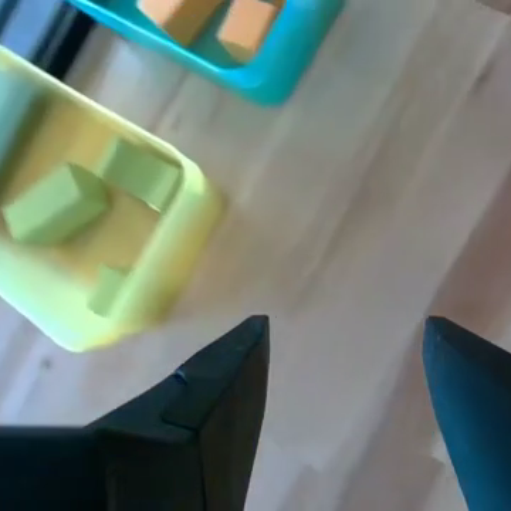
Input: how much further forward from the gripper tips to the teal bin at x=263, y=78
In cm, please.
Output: 18.2 centimetres
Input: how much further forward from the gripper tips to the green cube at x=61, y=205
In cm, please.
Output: 19.9 centimetres
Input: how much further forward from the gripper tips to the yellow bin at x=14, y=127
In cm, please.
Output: 25.1 centimetres
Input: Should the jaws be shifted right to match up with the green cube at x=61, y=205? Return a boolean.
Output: false
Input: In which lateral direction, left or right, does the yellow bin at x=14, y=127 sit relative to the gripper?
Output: left
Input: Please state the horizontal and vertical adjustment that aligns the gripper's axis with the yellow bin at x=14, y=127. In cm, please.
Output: 23.0 centimetres to the left; 3.3 centimetres up
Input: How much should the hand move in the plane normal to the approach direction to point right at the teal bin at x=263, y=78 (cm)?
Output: 3.9 centimetres to the left; 6.3 centimetres up
